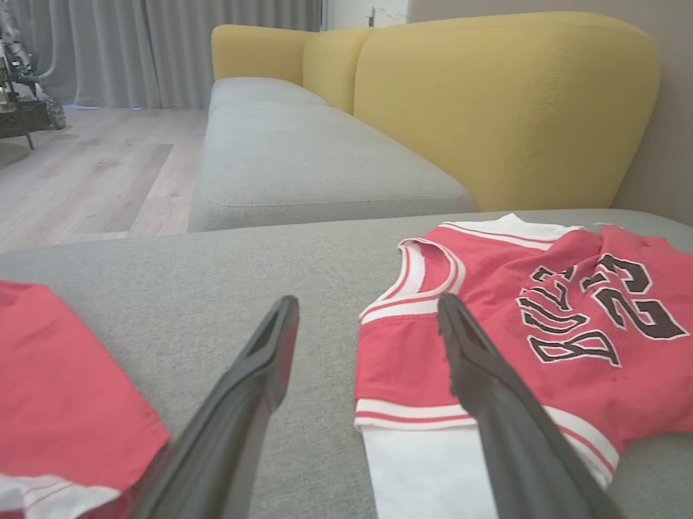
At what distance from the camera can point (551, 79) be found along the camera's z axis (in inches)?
24.04

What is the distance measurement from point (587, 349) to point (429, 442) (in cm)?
14.0

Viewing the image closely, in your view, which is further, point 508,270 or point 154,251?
point 154,251

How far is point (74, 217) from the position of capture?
50.59 inches

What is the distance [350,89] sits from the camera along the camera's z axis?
63.80 inches

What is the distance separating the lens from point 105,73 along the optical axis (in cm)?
311.5

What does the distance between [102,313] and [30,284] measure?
0.07 metres

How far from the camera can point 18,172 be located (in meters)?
1.66

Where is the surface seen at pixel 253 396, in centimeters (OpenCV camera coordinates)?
(-1.9, 2.8, 7.2)

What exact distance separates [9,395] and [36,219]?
1.42 meters

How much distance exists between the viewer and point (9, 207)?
52.54 inches

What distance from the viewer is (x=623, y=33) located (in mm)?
599

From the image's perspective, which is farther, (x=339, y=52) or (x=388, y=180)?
(x=339, y=52)

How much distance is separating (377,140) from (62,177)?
1.52 meters

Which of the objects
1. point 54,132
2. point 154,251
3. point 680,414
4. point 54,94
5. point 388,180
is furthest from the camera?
point 54,94

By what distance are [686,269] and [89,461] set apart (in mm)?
480

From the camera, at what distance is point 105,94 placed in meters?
3.19

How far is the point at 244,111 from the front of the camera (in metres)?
1.25

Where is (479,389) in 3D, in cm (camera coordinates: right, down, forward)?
(3.0, 2.9, 7.6)

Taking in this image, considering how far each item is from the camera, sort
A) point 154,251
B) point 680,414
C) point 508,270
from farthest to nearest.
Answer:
point 154,251 > point 508,270 > point 680,414

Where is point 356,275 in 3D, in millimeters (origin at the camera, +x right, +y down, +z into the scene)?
(10, 16, 335)

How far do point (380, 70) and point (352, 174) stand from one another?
0.80m

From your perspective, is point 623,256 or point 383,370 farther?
point 623,256
